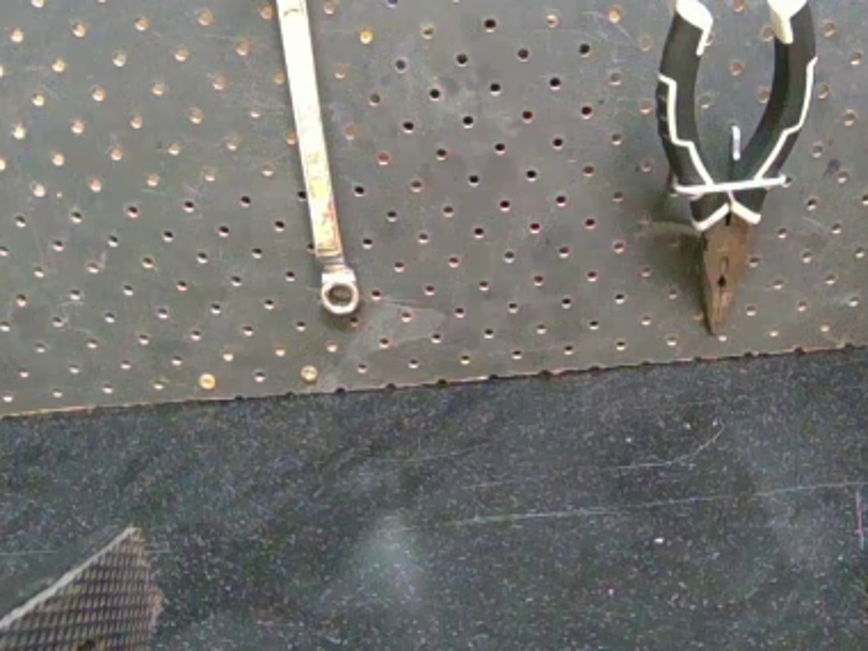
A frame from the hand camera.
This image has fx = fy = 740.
- jaw tips to the long silver wrench forward along the gripper's pointing direction: 24 centimeters
- the pegboard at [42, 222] lateral position vs fingertips: 22 centimeters left
- tool tip to the pegboard along axis: 23 centimeters
- the pliers at [727, 186] L-R distance from jaws: 8 centimeters right
- required lateral move for the long silver wrench: left
